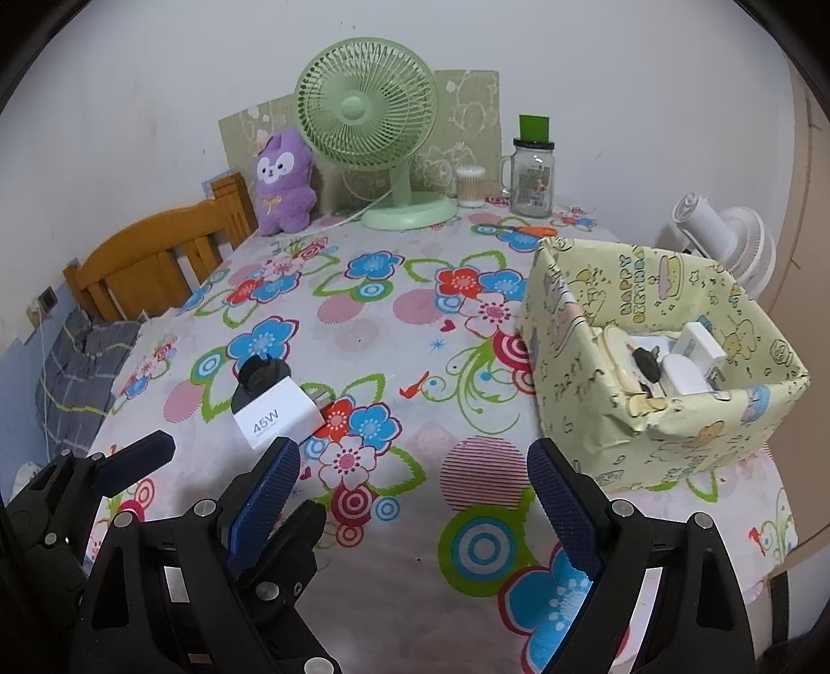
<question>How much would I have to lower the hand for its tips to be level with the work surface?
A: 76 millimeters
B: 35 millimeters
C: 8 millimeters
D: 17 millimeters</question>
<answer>A</answer>
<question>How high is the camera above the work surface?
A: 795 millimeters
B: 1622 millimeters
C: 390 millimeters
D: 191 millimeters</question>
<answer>D</answer>
